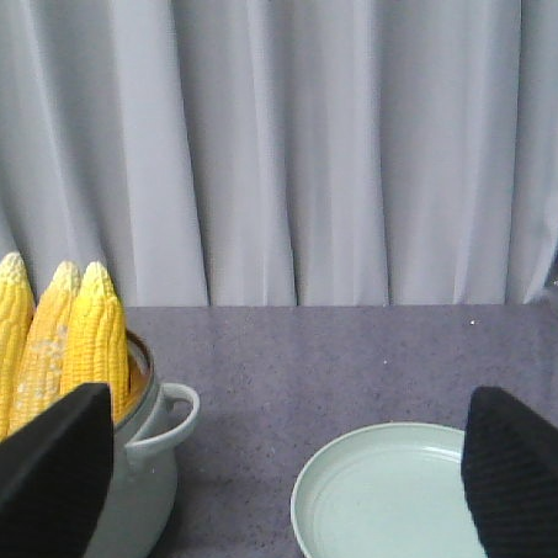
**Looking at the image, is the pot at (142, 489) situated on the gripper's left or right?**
left

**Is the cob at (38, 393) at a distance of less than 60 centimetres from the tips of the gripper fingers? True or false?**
true

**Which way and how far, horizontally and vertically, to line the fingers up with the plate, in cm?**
right: 7.2 centimetres / down: 28.3 centimetres

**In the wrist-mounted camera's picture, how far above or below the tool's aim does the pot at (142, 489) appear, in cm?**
down: 22.1 centimetres

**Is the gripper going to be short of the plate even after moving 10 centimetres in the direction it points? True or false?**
true

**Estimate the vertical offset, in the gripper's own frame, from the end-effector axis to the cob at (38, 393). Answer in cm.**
down: 17.7 centimetres

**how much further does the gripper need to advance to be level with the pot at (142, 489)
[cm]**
24.4 centimetres

